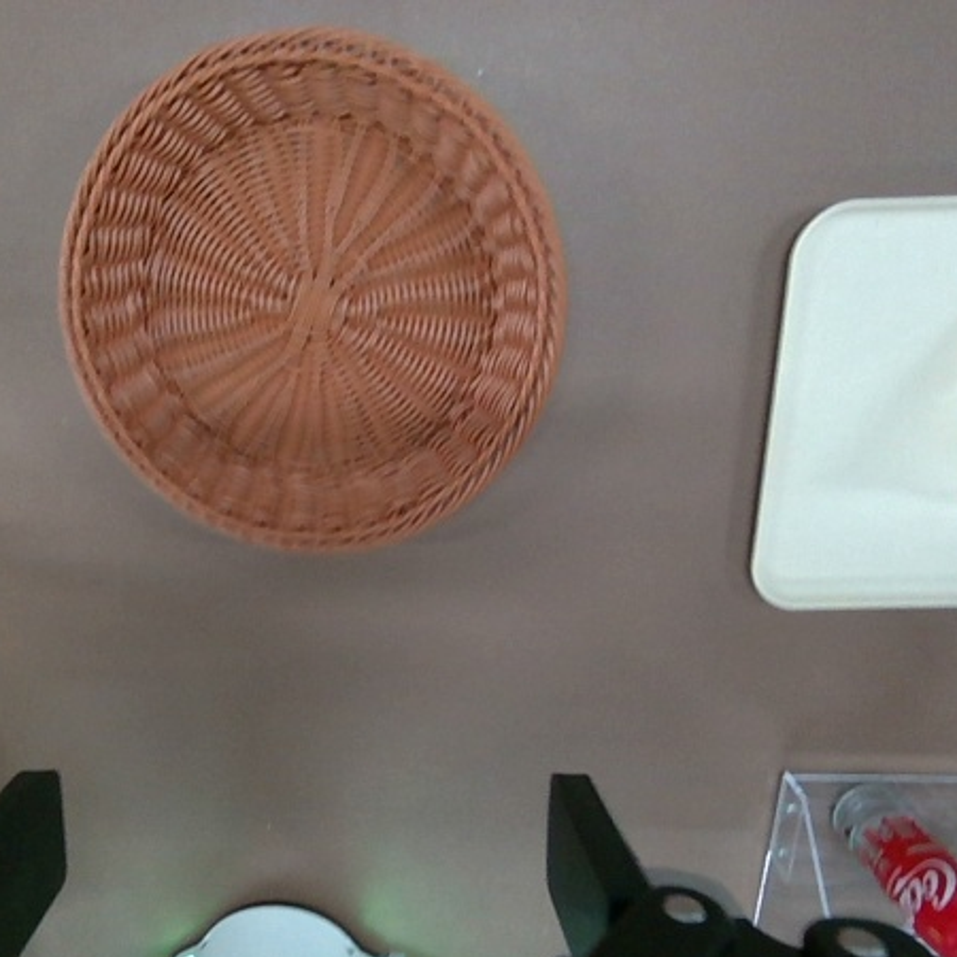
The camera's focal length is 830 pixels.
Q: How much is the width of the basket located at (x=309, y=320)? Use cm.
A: My estimate is 28.7 centimetres.
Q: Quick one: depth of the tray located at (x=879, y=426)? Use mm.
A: Around 535 millimetres.
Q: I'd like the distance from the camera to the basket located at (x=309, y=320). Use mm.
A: 515 millimetres from the camera.
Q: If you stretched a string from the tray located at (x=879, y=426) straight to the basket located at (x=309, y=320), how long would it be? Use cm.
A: It's about 37.6 centimetres.
